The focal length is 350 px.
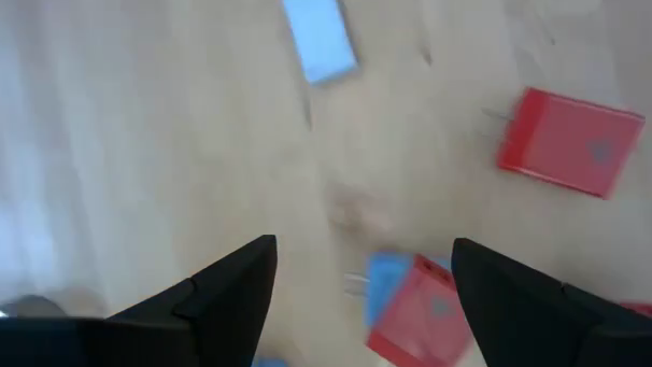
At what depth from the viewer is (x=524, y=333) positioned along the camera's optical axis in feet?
0.231

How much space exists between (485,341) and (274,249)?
6.2cm

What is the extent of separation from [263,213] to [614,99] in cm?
23.6

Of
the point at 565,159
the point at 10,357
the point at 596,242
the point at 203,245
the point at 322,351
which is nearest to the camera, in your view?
the point at 10,357

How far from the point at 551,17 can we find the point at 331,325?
245 millimetres

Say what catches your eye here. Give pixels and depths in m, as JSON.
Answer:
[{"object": "pale blue block", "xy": [319, 37], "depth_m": 0.232}, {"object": "red block", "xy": [569, 141], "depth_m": 0.179}]

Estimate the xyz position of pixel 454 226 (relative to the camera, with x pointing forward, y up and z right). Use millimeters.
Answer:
(225, -28, 84)

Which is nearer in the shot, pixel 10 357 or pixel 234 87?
pixel 10 357

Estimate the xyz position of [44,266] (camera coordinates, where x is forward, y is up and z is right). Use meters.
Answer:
(0.346, -0.083, -0.281)

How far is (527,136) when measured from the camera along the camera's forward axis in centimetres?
18.5

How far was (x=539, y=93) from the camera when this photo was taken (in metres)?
0.184

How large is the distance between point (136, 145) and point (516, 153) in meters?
0.293

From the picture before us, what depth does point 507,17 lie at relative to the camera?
0.691ft

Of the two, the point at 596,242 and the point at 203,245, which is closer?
the point at 596,242

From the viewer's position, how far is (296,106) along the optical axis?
10.05 inches

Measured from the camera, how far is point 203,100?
27.9 centimetres

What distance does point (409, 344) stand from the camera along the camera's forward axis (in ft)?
0.601

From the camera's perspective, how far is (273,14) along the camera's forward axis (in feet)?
0.845
